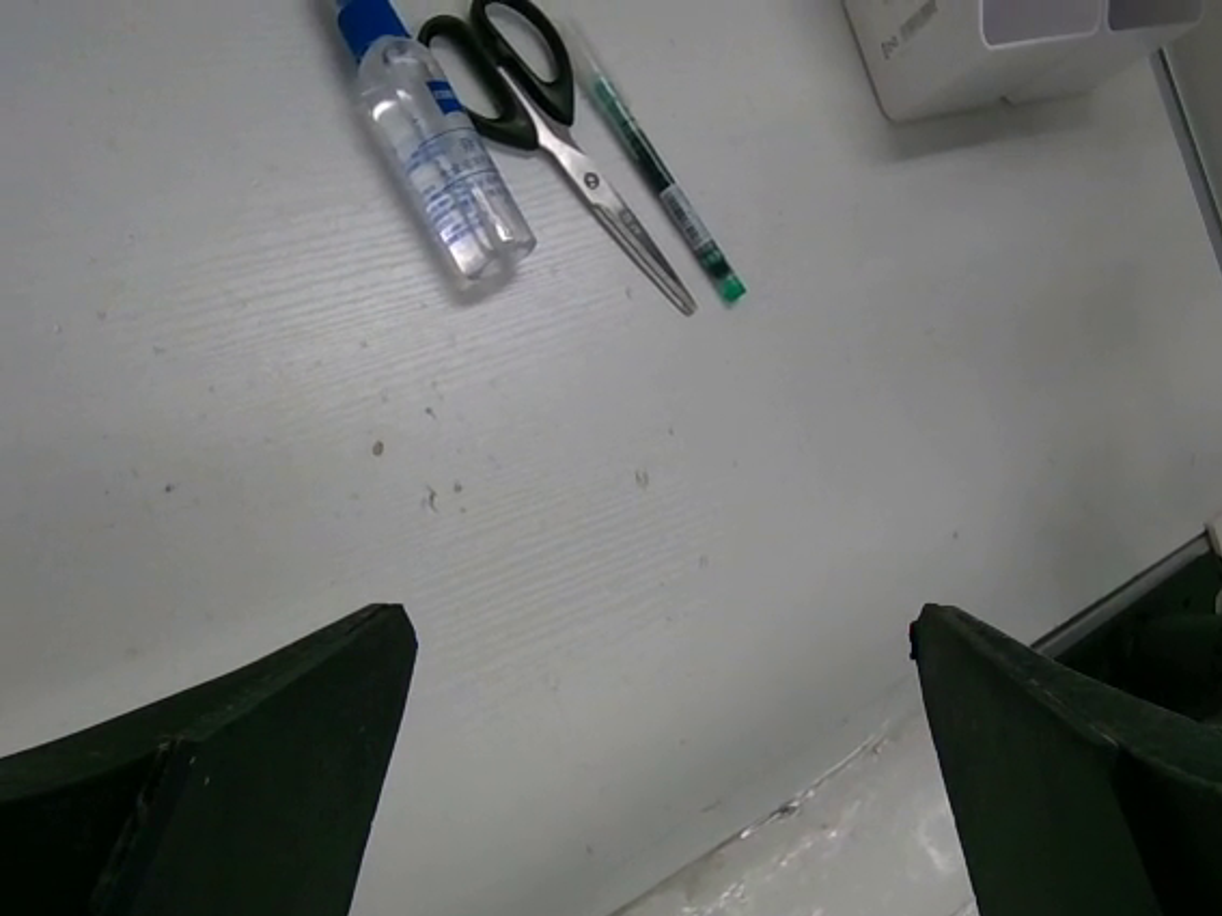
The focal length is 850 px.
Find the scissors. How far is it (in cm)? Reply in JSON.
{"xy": [533, 119], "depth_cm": 35.5}
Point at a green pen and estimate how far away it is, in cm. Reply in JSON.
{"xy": [591, 74], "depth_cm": 37.2}
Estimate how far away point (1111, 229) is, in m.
0.530
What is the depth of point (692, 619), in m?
0.370
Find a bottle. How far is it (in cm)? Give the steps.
Position in the image: (423, 130)
Endpoints: (387, 156), (464, 113)
Apparent size = sqrt((464 - 387)^2 + (156 - 113)^2) = 88 px
Real size: about 3.5 cm
Distance from the camera = focal length * real size / apparent size = 850 * 3.5 / 88 = 33.8 cm
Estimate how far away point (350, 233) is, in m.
0.322
